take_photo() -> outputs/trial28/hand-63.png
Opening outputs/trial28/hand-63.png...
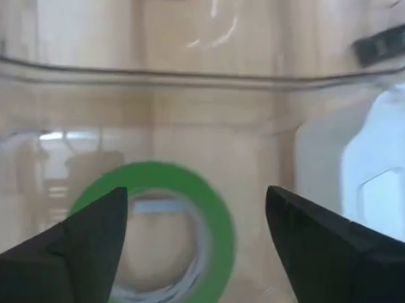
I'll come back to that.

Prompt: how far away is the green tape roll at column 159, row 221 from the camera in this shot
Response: In this image, the depth of the green tape roll at column 159, row 221 is roughly 0.216 metres.

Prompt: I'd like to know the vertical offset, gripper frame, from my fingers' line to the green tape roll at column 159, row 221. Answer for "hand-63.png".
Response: From the hand camera's perspective, the green tape roll at column 159, row 221 is offset from the gripper centerline by 0.072 metres down.

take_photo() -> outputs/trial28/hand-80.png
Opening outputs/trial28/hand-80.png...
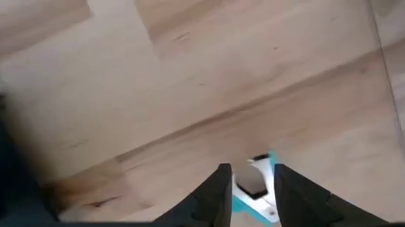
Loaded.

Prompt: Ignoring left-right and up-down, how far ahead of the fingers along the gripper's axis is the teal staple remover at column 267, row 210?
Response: Projected onto the approach axis, the distance from the fingertips to the teal staple remover at column 267, row 210 comes to 0.051 metres.

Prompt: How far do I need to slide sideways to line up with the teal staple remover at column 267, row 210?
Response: The lateral shift required before the jaws line up with the teal staple remover at column 267, row 210 is 0.015 metres right.

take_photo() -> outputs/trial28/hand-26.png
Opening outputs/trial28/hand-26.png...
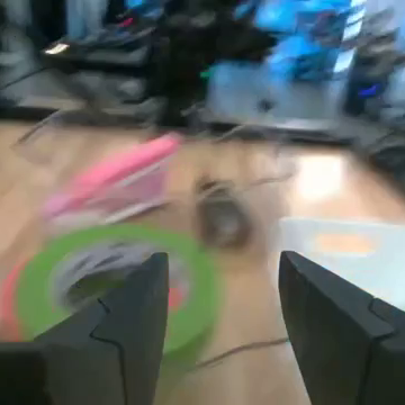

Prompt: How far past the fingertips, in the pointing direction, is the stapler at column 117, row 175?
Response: The along-axis distance from the fingertips to the stapler at column 117, row 175 works out to 0.279 metres.

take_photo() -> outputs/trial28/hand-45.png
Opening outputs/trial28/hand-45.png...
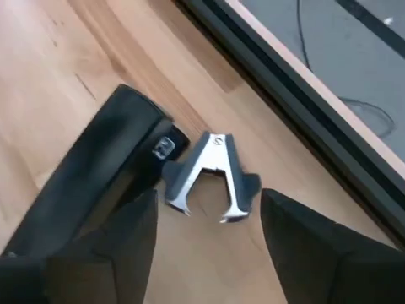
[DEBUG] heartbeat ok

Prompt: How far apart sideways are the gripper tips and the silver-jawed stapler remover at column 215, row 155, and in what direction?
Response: With respect to the gripper tips, the lateral displacement of the silver-jawed stapler remover at column 215, row 155 is 0.007 metres right.

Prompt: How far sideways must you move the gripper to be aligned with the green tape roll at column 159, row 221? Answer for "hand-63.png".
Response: Measured sideways from the fingers, the position of the green tape roll at column 159, row 221 is 0.022 metres left.

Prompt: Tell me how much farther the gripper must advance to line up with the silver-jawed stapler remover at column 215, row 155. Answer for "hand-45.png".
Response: Measured along the approach axis, the fingertips are short of the silver-jawed stapler remover at column 215, row 155 by 0.056 metres.

